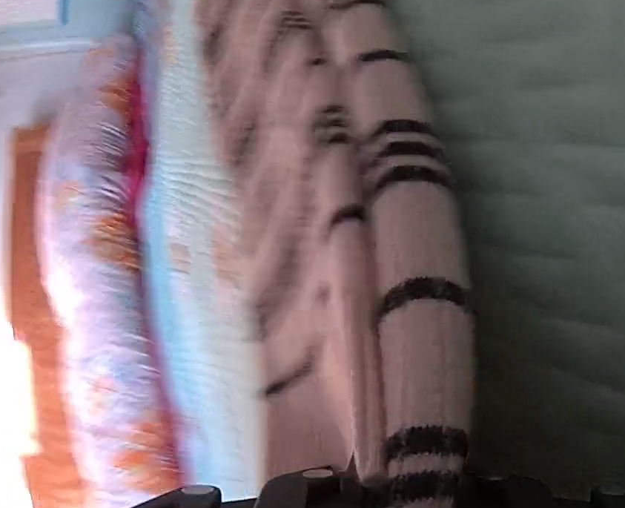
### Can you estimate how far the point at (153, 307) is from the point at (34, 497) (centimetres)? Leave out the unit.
66

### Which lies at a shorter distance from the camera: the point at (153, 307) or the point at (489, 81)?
point at (489, 81)

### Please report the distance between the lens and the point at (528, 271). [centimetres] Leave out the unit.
13

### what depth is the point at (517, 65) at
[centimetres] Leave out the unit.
13

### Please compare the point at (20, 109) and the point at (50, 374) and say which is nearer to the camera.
point at (50, 374)

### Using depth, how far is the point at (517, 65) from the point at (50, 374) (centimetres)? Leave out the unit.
158

